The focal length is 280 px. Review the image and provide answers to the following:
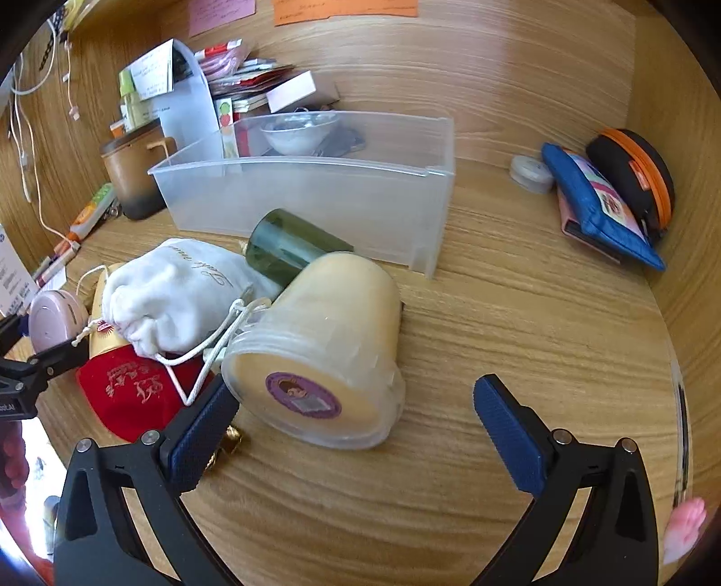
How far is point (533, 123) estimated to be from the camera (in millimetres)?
264

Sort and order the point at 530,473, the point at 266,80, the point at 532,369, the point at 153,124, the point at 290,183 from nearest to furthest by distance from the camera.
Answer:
the point at 530,473 < the point at 532,369 < the point at 290,183 < the point at 153,124 < the point at 266,80

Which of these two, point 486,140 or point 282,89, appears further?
point 486,140

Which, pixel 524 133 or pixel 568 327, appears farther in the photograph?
pixel 524 133

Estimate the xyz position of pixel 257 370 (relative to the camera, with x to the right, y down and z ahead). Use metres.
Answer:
(-0.030, 0.022, 0.080)

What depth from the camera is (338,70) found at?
292mm

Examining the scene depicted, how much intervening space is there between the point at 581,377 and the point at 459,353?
8.8 centimetres

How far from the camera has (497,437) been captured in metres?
0.080

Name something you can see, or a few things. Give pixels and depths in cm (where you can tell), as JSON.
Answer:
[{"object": "clear plastic bin", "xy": [316, 189]}, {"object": "dark green bottle", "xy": [289, 246], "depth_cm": 14.2}, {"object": "cream jar", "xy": [325, 356], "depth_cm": 7.2}, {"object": "blue pouch", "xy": [600, 203]}, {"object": "black-orange case", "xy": [636, 176]}]

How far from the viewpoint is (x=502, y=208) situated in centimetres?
25.3

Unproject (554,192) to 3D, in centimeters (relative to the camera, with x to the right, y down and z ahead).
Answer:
(26.5, -14.3, 28.4)

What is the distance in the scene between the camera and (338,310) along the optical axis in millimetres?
90

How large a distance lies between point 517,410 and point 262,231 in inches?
5.68

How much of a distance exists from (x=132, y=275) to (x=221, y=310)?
52 mm

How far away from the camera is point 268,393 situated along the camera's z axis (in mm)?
88

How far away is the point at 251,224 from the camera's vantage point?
0.668 ft

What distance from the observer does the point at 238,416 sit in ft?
0.400
